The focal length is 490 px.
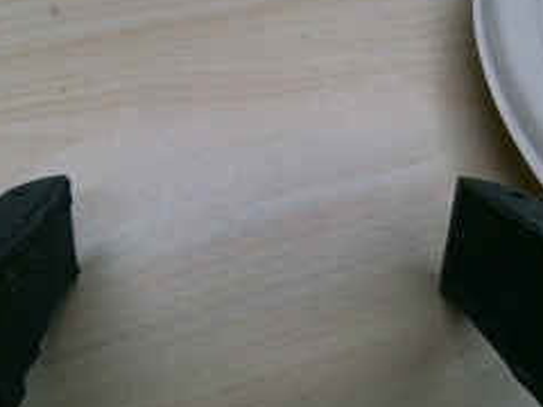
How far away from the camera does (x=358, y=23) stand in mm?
147

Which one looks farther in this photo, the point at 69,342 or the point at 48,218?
the point at 69,342

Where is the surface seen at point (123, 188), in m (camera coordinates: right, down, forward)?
(-0.035, -0.003, 0.114)

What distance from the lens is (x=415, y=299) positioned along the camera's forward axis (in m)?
0.109

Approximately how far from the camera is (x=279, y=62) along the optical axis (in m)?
0.137

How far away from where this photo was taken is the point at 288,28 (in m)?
0.144

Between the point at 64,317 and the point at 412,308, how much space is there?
73mm

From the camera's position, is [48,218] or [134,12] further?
[134,12]

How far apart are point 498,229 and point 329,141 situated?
5.3cm

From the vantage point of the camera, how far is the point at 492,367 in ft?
0.343

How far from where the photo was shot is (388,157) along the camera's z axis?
0.126 meters

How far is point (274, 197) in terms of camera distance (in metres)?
0.117

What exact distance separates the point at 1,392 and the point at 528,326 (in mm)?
75

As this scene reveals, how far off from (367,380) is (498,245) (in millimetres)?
38

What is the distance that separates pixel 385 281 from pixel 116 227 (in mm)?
61

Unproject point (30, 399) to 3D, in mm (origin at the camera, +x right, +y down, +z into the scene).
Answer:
(-46, 38, 91)

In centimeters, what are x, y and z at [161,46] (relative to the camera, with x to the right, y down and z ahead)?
(-3.1, -4.5, 13.6)

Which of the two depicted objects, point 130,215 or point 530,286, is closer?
point 530,286

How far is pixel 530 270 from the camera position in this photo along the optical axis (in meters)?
0.076

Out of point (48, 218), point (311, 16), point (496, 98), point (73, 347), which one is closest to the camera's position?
point (48, 218)

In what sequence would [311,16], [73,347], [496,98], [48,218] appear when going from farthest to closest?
[311,16] → [496,98] → [73,347] → [48,218]

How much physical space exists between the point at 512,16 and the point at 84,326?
13.0cm

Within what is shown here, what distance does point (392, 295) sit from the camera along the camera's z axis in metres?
0.109
